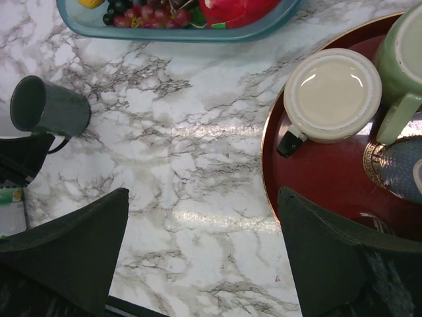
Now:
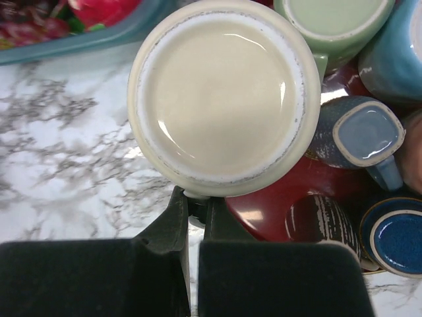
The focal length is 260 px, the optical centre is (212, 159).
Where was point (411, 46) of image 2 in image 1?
out of view
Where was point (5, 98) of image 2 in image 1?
[115, 64]
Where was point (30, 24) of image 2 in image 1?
[162, 10]
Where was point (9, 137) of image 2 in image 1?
[109, 96]
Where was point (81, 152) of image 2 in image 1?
[165, 124]
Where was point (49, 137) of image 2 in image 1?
[142, 104]
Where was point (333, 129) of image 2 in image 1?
[415, 165]
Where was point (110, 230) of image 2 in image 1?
[173, 197]
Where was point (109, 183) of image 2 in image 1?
[183, 157]
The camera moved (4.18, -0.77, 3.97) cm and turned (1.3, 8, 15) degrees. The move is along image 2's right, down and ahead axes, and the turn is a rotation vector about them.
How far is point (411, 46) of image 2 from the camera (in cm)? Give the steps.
Same point in image 1: out of view, so can't triangulate
Depth by eye ~ 17.1 cm
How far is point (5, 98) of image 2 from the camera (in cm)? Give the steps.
Same point in image 1: (115, 64)
Lens distortion: small
Without the rotation = (115, 64) rotated by (-1.3, -8, -15) degrees = (50, 99)
Parallax in x = 50 - 5 = 45 px
Pixels from centre = 50 - 212 = -162 px
Depth = (focal length * move right - pixels from centre * move ahead) / parallax = (260 * 4.18 - (-162) * 3.97) / 45 = (1086.8 - (-643.14)) / 45 = 1729.94 / 45 = 38.4 cm
